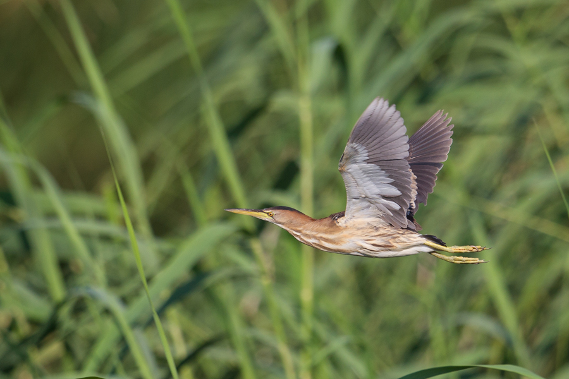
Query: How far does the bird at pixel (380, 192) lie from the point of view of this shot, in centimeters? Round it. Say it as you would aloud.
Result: One hundred thirty-four centimetres
